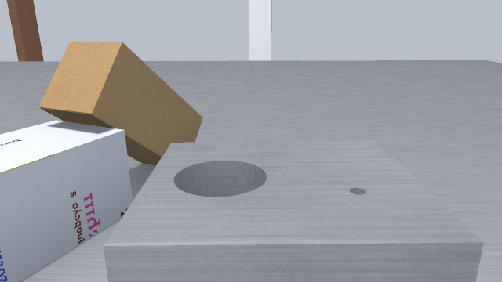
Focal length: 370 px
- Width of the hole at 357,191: 4 millimeters
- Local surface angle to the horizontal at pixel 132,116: 90°
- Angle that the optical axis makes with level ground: 17°
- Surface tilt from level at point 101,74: 52°
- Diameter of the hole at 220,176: 26 millimeters
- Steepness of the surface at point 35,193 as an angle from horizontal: 90°
